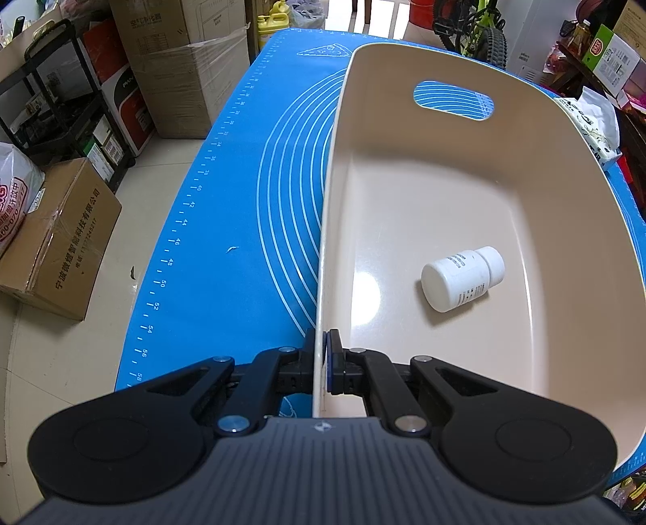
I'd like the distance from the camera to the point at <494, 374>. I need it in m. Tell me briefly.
Roughly 0.198 metres from the viewpoint.
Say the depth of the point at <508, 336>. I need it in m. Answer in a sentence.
It's about 0.212 metres away.
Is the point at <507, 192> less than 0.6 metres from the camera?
yes
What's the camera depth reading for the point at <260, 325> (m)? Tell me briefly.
About 0.210 metres.
